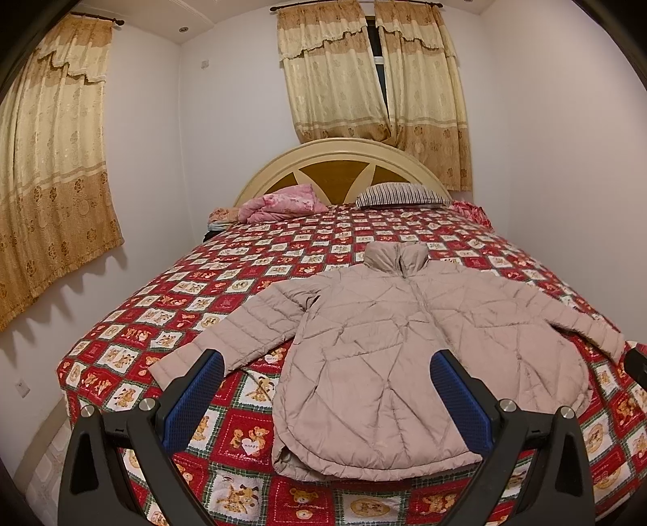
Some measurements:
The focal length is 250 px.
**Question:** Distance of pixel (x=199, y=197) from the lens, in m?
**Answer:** Looks like 2.090 m.

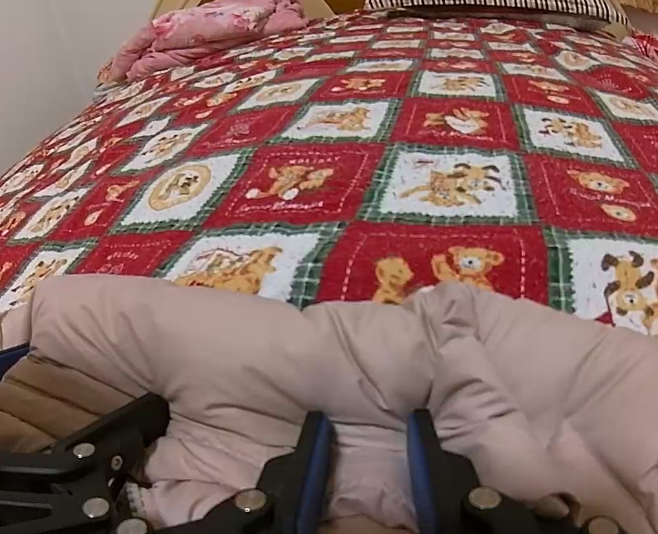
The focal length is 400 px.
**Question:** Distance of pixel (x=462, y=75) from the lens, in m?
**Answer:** Looks like 0.358 m.

